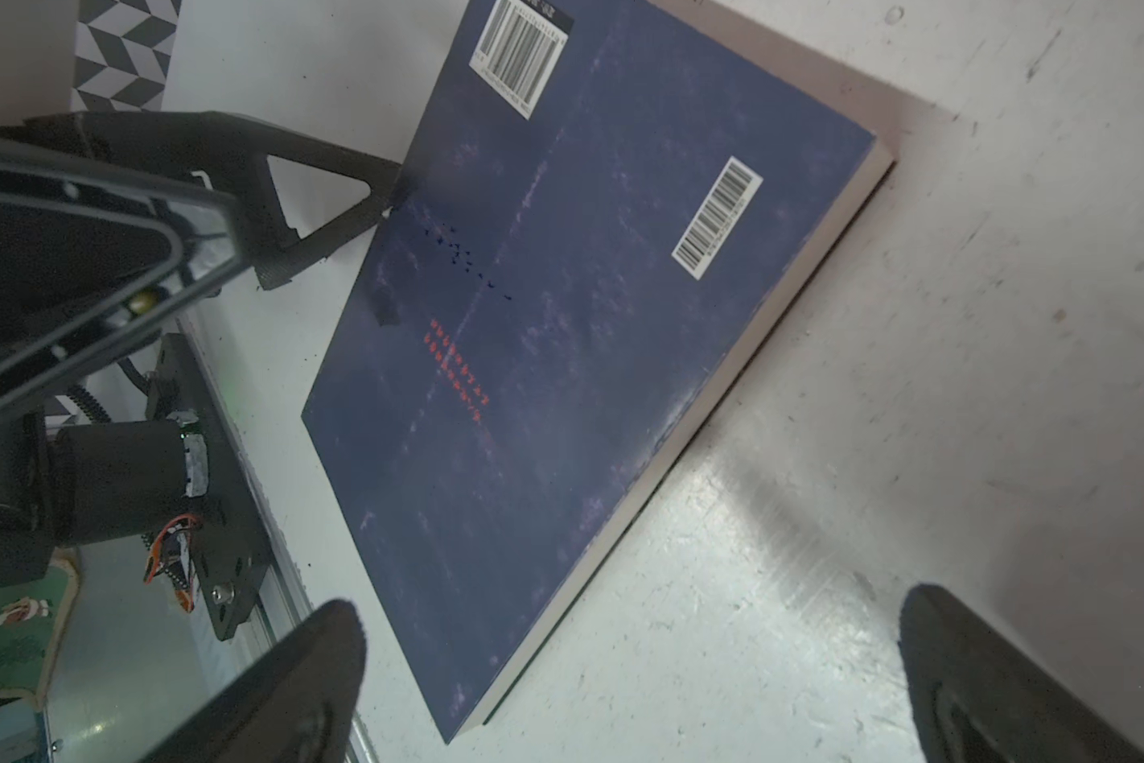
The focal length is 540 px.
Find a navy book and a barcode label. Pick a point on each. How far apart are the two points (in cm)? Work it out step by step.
Navy book: pixel (629, 192), depth ~ 14.3 cm
Barcode label: pixel (736, 183), depth ~ 12.6 cm
Gap in the image plane ~ 2.3 cm
Depth gap = 14.3 - 12.6 = 1.7 cm
Straight-line distance = sqrt(gap in the image plane**2 + depth gap**2) = sqrt(2.3**2 + 1.7**2) = 2.9 cm
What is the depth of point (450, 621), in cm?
18.0
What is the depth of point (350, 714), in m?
0.095
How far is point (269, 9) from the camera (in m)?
0.321
